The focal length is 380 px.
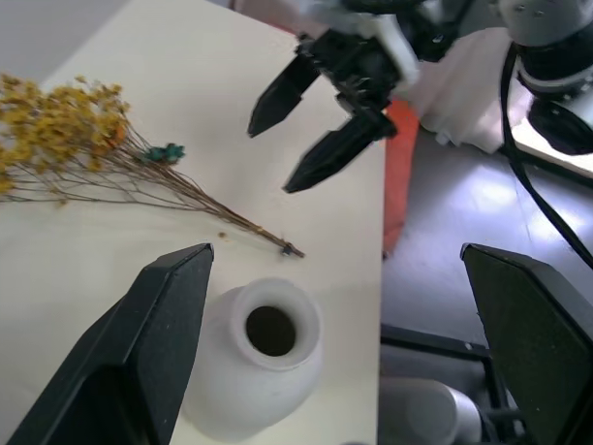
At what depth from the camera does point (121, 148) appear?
13.42 inches

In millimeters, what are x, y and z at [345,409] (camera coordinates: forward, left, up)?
(301, -39, -150)

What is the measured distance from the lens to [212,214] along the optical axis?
361 millimetres

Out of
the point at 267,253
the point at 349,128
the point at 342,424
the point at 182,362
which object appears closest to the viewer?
the point at 182,362

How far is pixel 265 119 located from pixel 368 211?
18.2 cm

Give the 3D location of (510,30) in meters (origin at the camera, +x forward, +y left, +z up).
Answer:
(0.252, -0.143, 0.129)

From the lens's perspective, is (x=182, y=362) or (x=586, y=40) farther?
(x=586, y=40)

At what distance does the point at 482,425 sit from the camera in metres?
0.44

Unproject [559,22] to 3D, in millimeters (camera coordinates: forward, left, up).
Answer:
(232, -163, 124)

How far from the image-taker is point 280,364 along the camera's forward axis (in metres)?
0.18

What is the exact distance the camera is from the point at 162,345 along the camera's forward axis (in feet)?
0.23

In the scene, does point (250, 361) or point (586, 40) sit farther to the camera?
point (586, 40)

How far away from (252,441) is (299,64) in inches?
10.93

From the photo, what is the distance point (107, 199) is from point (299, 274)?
0.621ft

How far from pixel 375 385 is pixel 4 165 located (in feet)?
1.15

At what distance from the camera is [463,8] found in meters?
0.23

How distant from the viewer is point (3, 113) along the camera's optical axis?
0.29 m

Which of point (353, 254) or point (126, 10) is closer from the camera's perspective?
point (353, 254)

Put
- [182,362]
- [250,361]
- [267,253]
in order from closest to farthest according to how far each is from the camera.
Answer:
[182,362]
[250,361]
[267,253]

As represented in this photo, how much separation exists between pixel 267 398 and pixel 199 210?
0.722 feet

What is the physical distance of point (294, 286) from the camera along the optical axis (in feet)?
0.65

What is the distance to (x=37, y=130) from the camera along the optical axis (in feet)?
0.93

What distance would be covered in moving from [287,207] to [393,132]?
179 mm
